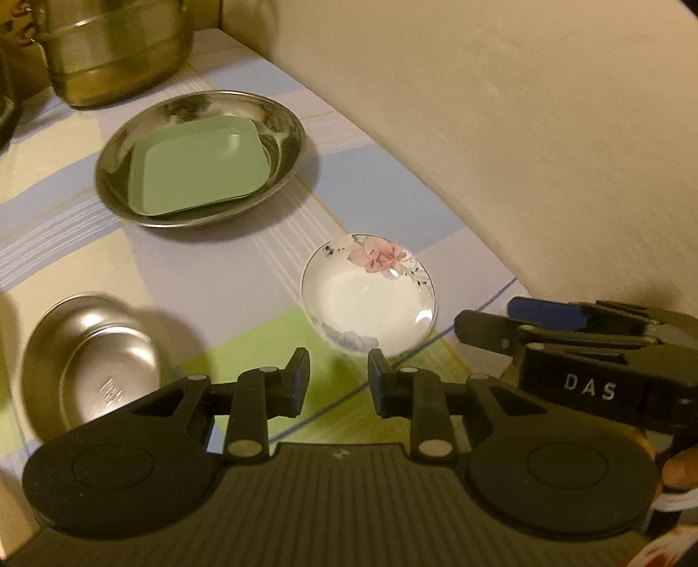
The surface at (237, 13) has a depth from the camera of 18.5 in.
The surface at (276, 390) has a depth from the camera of 3.9 in.
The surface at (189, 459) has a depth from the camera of 2.1 in.
